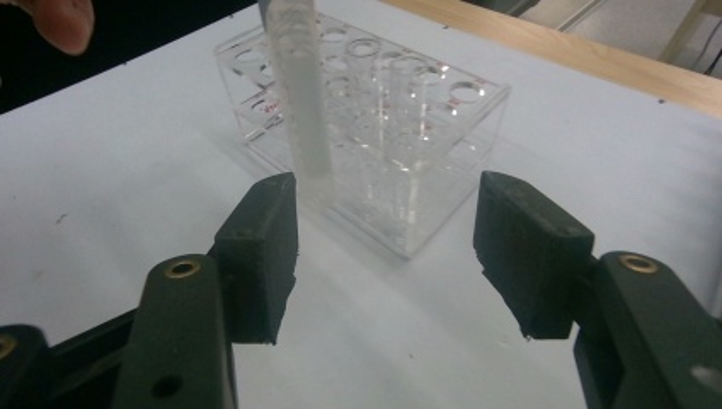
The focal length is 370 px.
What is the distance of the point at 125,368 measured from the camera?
0.050m

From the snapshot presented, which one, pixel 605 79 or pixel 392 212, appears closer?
pixel 392 212

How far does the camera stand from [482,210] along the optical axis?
0.320 ft

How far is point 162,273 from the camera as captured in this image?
69 mm

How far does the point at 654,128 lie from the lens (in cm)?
26.9

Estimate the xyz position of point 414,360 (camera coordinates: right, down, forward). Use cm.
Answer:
(2.6, 7.4, 17.6)

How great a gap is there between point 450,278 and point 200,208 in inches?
6.35

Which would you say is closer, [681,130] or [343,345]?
[343,345]

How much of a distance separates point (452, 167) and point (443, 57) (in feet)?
0.518

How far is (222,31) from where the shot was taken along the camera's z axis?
38.8cm

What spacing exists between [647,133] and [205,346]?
322 mm

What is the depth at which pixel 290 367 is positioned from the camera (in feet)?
0.576

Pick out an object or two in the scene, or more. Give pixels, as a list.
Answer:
- clear rack [401,162]

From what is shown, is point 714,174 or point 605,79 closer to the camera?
point 714,174

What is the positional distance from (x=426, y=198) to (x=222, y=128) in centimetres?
17.2

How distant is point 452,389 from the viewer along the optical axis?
0.549ft

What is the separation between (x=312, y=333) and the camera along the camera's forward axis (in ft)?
0.610

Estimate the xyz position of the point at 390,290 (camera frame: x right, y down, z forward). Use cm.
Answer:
(1.6, 4.6, 19.9)
